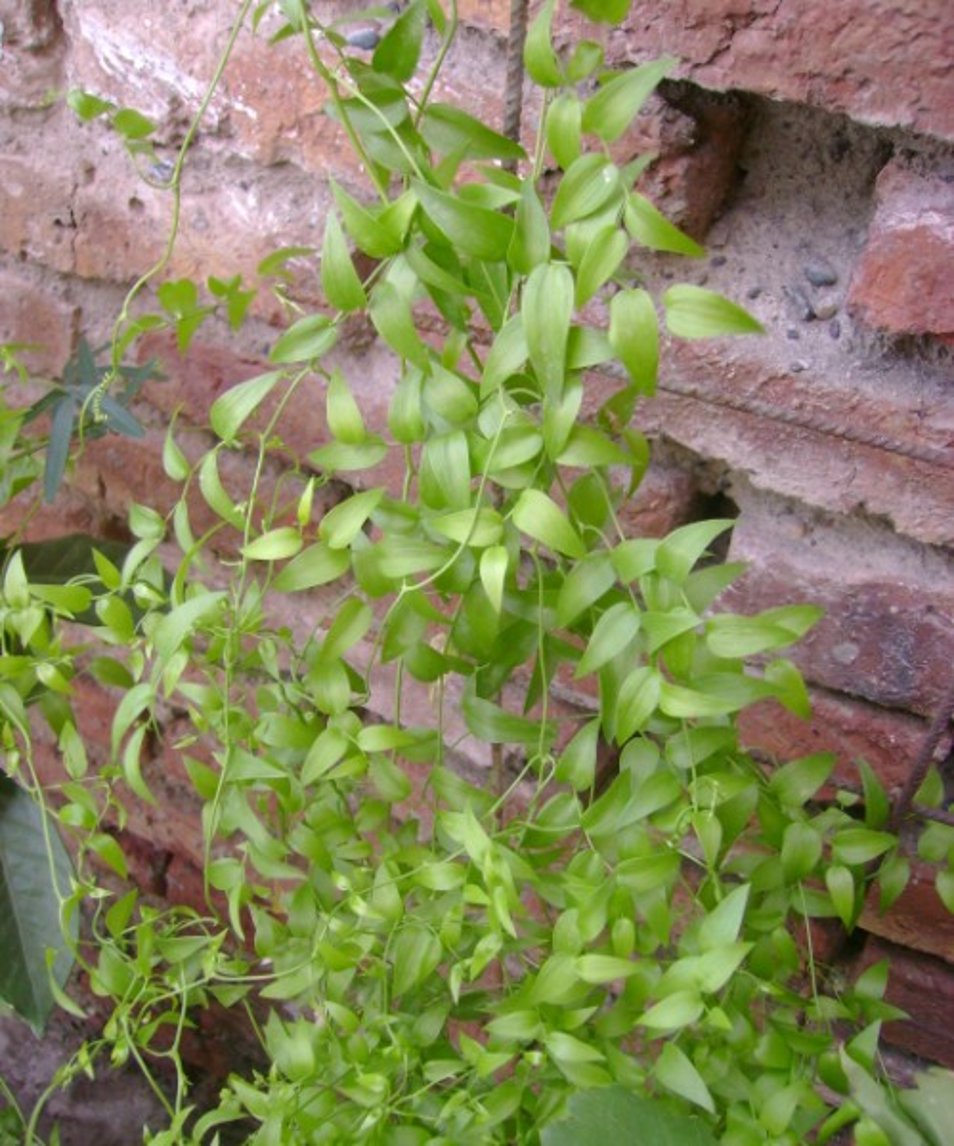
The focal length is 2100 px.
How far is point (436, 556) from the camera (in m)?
0.727
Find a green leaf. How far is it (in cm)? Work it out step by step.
Position in the image: (549, 323)
Opposite edges: (549, 264), (549, 400)
Apparent size = 400 − 264 = 136 px
Physical size ≈ 4.5 cm
Distance = focal length × physical size / apparent size = 2100 × 4.5 / 136 = 69.5 cm
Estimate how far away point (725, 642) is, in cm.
70.6
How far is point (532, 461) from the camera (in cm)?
72.7
